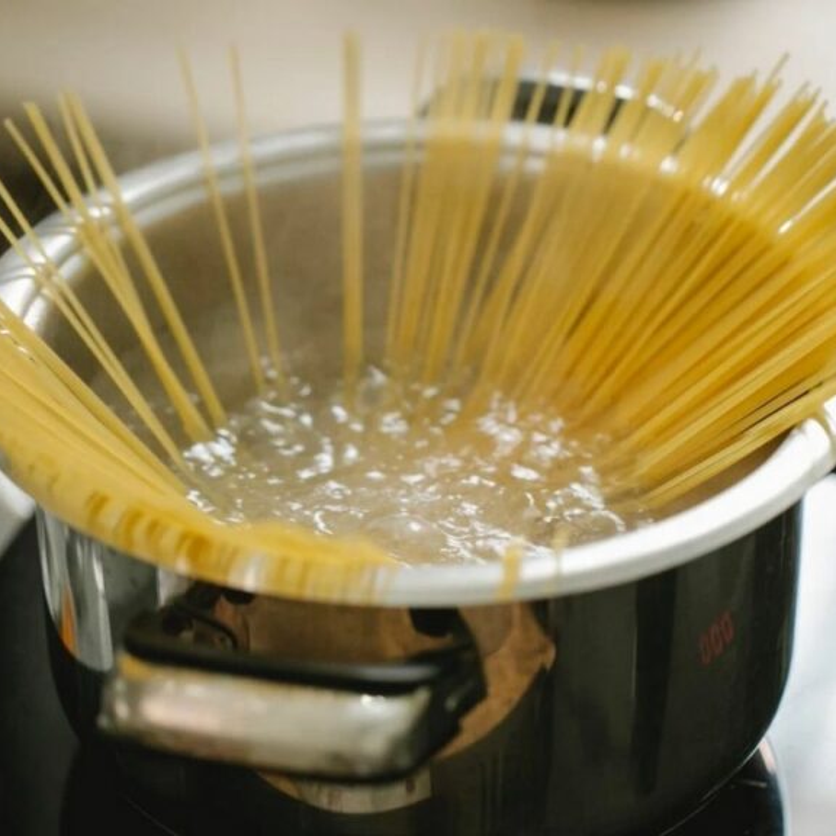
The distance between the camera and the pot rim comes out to 657 millimeters.
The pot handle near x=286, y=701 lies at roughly 657 millimeters from the camera.
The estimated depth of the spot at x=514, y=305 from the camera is 892 millimeters.
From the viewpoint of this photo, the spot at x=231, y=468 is 840 millimeters away.
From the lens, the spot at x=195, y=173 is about 845 millimeters away.
